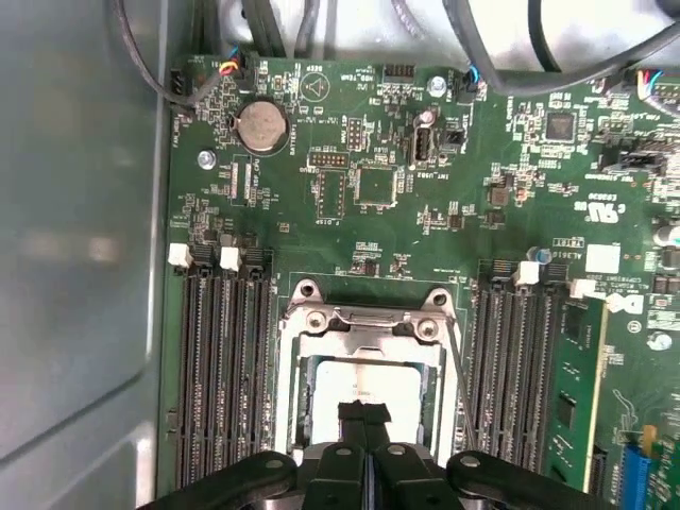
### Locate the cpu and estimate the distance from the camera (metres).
x=409, y=386, 0.18 m

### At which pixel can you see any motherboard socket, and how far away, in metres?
x=367, y=320, 0.18 m

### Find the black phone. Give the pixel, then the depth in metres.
This image doesn't seem to have a black phone in it.

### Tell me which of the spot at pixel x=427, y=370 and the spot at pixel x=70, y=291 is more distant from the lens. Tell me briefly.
The spot at pixel x=427, y=370 sits farther back.

